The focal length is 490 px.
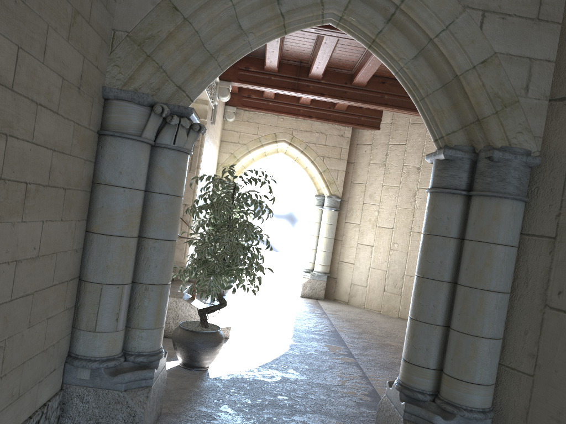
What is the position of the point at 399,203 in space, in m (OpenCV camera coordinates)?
(1.83, -0.49, 7.72)

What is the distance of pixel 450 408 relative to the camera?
244 cm

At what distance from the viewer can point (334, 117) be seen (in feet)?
26.3

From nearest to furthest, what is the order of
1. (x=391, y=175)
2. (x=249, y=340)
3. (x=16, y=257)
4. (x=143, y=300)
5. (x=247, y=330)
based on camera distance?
(x=16, y=257)
(x=143, y=300)
(x=249, y=340)
(x=247, y=330)
(x=391, y=175)

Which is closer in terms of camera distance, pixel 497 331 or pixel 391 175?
pixel 497 331

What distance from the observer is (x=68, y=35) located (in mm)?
1834

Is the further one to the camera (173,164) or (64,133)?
(173,164)

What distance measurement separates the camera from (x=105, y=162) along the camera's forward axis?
228 centimetres

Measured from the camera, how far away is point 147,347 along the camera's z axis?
2509 mm

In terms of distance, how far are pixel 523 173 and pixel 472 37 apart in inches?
27.7

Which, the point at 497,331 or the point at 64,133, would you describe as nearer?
the point at 64,133

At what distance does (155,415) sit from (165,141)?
148 centimetres

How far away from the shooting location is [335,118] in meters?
8.02

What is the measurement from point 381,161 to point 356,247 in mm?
1475

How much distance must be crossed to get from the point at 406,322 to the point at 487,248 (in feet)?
17.0

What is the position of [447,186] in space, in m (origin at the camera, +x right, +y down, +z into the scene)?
(0.86, -0.25, 2.54)

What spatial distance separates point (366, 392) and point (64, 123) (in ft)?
9.75

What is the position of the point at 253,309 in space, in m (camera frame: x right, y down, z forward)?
(-0.39, 1.00, 6.54)

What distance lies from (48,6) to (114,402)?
67.2 inches

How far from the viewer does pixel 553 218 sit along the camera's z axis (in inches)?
93.8

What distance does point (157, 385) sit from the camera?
261 cm

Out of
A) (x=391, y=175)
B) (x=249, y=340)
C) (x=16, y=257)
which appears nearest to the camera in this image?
(x=16, y=257)

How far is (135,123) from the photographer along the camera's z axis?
7.56 ft
